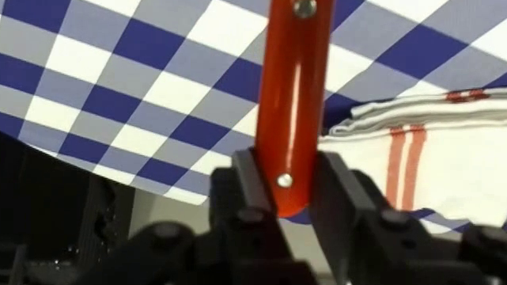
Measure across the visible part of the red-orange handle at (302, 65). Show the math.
Actual span ~ 1.6 cm
Opposite edges: (264, 61), (325, 68)
Span in the image = sqrt((325 - 264)**2 + (68 - 61)**2) = 61 px
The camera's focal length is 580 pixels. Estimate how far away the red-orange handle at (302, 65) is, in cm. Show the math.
Depth = focal length * actual span / span in the image = 580 * 1.6 / 61 = 15.2 cm
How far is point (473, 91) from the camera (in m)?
0.400
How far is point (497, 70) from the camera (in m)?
0.381
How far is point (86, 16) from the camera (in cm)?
38.6
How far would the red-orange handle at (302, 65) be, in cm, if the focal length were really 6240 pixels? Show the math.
Depth = focal length * actual span / span in the image = 6240 * 1.6 / 61 = 163.7 cm
